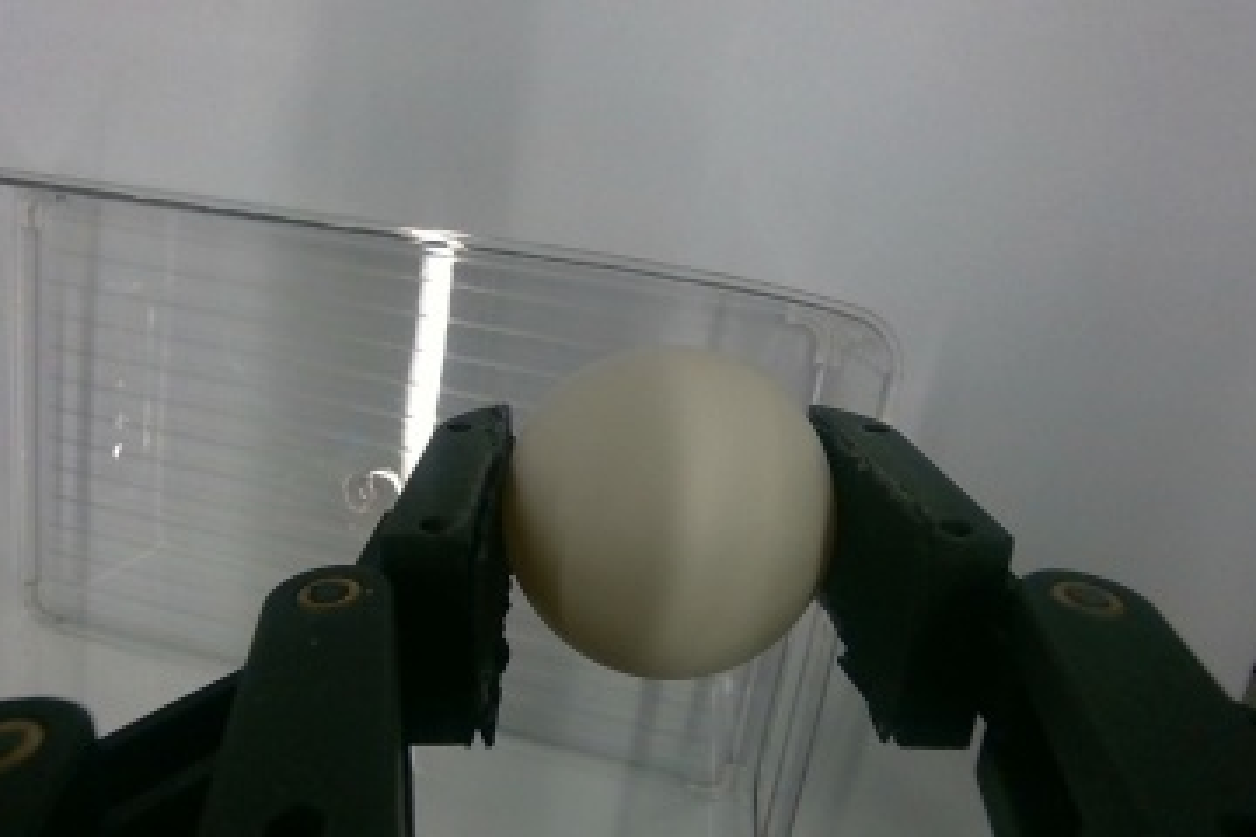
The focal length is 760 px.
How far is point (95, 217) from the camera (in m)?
0.24
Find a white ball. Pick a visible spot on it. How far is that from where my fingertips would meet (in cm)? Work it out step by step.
Where the fingertips would meet: pixel (657, 469), depth ≈ 11.4 cm
White ball: pixel (671, 496), depth ≈ 8.2 cm
Ahead = object depth − fingertip depth = 8.2 − 11.4 = -3.2 cm
Right of the fingertips ≈ -0.1 cm
Down from the fingertips ≈ 0.1 cm
Distance = √(ahead² + right² + down²) = √((-3.2)² + (-0.1)² + 0.1²) = 3.2 cm
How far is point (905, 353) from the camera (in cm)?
20.6
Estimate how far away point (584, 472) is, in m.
0.09
